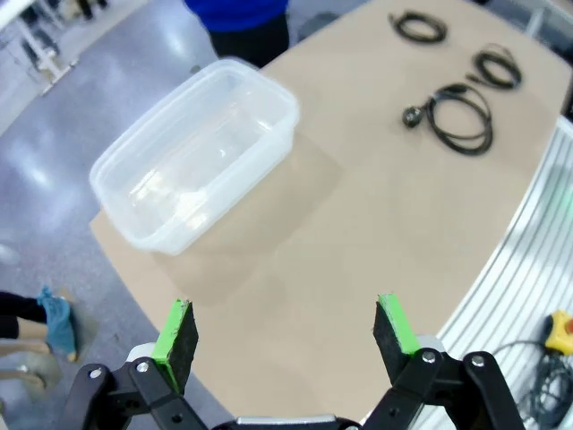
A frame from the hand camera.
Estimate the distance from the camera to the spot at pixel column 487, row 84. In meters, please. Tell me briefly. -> 0.59 m or so.
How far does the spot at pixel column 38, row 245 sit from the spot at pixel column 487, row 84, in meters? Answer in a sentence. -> I get 2.31 m.
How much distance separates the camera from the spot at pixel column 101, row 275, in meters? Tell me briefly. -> Roughly 1.50 m.
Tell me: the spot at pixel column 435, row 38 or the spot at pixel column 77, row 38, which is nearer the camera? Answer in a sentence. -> The nearer one is the spot at pixel column 435, row 38.
